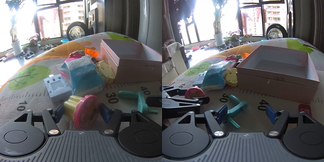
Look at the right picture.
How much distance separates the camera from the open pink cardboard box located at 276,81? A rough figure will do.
19 cm.

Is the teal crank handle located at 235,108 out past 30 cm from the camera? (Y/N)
N.

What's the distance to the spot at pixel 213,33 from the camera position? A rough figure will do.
266 cm.

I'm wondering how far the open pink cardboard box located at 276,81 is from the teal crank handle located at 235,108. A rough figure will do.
10 cm.

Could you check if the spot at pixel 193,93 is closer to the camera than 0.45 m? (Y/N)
Y.

